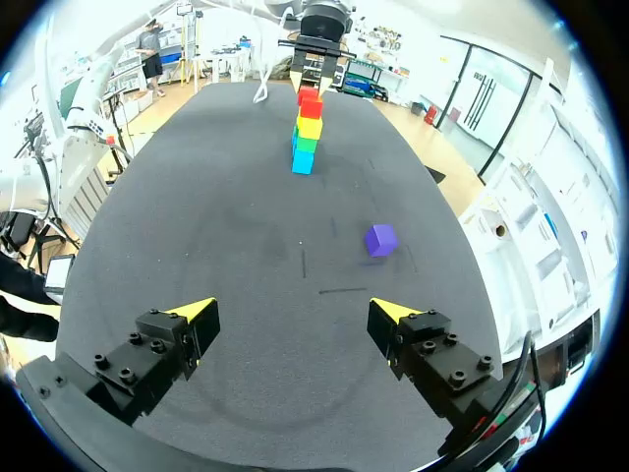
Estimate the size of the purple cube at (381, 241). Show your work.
Real size ≈ 4.2 cm
Opposite edges: (381, 224), (381, 257)
Size in pixels = 257 − 224 = 33 px
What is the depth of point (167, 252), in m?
0.211
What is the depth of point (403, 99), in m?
3.543
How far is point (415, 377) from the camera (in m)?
0.050
